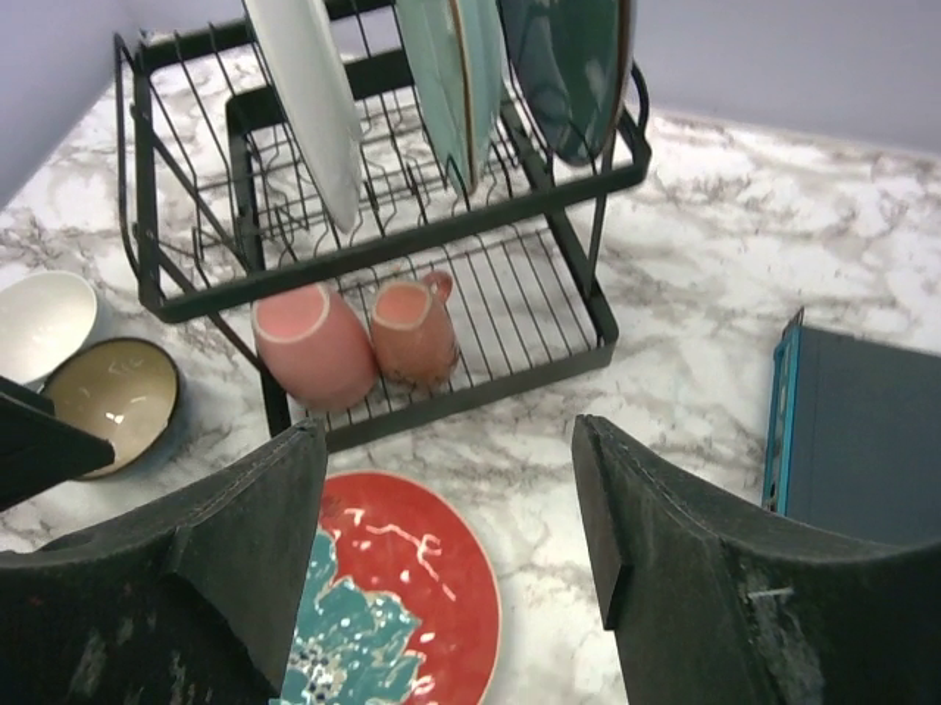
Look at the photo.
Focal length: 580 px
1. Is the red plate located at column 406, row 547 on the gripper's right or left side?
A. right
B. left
B
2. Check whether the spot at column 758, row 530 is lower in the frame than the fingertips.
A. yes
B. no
A
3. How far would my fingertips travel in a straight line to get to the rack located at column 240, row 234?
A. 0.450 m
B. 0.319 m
A
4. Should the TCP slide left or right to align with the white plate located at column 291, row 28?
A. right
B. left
B
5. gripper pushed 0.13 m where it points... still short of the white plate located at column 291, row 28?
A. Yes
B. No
A
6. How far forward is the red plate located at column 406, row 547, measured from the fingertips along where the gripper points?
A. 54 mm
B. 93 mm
B
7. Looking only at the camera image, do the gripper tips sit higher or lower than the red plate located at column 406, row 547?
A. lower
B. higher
B
